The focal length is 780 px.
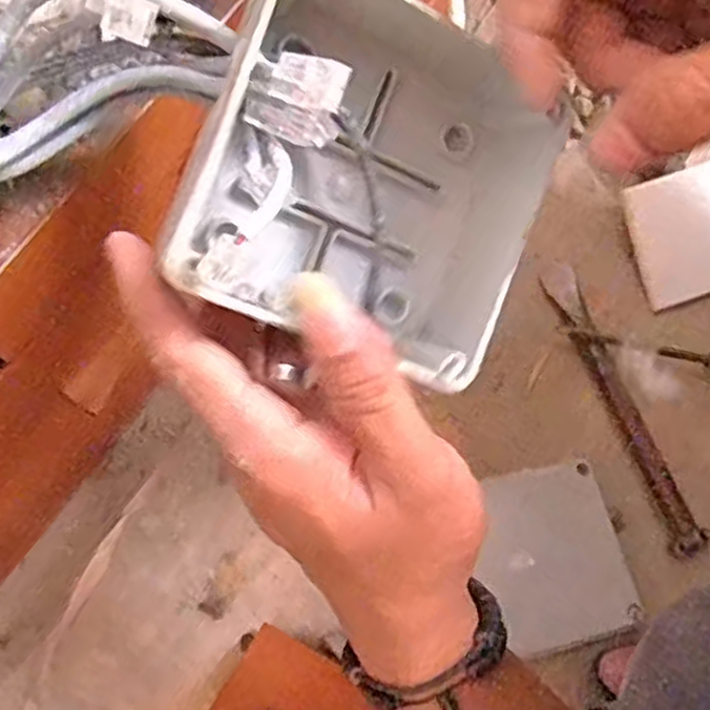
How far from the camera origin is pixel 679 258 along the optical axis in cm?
54.5

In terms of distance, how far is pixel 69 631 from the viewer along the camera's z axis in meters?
0.474

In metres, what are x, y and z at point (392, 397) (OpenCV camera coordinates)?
(0.011, 0.012, 0.227)

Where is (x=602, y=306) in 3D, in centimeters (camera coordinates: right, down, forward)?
(17.0, -3.4, 53.5)

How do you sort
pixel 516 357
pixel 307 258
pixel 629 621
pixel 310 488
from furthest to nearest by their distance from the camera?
pixel 516 357 → pixel 629 621 → pixel 307 258 → pixel 310 488

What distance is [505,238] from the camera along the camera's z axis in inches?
11.52

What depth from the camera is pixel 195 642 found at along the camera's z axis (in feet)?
1.565

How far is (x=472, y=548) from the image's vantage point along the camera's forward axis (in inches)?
9.57

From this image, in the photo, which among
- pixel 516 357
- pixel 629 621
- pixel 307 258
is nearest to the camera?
pixel 307 258

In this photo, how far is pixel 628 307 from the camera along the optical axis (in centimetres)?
53.8

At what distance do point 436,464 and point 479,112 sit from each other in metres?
0.128

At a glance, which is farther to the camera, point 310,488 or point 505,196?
point 505,196

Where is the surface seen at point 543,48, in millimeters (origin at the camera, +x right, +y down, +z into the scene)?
(52, -84, 214)

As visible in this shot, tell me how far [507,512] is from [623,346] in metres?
0.142

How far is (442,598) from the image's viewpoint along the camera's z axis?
244 millimetres

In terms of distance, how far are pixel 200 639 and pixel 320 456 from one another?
0.295 meters

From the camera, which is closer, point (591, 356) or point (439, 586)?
point (439, 586)

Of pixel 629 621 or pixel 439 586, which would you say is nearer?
pixel 439 586

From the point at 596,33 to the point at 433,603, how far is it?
0.581 feet

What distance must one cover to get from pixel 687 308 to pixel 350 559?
0.399m

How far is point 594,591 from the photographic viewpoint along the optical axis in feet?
1.551

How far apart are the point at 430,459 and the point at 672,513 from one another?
31.9 centimetres

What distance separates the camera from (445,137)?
0.277 metres
